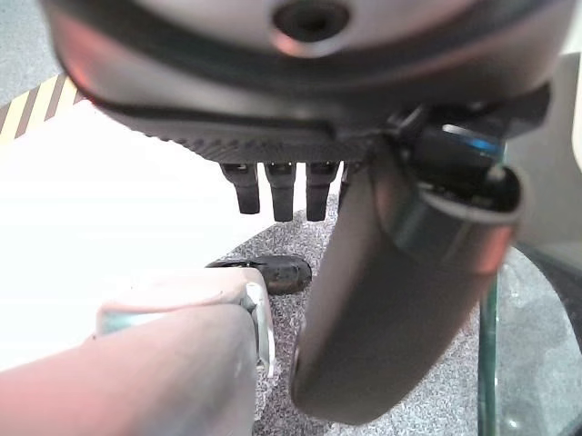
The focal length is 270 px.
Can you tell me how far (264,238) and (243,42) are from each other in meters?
0.461

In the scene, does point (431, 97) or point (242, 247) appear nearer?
point (431, 97)

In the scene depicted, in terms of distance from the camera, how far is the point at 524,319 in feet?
1.736

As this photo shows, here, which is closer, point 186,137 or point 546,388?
point 186,137

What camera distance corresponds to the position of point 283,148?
2.96 inches

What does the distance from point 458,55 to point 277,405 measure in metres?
0.524

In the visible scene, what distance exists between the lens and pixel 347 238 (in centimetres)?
6.7

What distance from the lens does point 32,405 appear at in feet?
0.206

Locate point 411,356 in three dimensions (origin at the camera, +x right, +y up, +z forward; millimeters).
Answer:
(27, -32, 69)

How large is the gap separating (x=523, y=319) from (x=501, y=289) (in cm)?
6.7

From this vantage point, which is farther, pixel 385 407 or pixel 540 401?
pixel 540 401

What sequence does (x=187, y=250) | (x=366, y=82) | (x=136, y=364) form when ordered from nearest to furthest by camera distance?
(x=366, y=82), (x=136, y=364), (x=187, y=250)

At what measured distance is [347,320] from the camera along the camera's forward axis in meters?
0.067

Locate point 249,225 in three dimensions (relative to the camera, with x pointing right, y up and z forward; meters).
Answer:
(-0.098, 0.005, 0.503)

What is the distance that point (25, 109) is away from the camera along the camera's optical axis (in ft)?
1.590

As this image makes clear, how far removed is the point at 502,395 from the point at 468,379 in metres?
0.079

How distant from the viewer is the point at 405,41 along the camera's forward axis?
0.152 ft

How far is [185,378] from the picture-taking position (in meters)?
0.085

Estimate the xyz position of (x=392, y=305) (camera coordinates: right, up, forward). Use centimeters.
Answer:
(2.0, -1.7, 6.1)

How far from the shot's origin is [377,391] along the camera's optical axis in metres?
0.079

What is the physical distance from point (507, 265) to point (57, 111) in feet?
2.958

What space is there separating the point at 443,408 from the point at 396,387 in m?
0.532

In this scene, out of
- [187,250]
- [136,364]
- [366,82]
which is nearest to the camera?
[366,82]
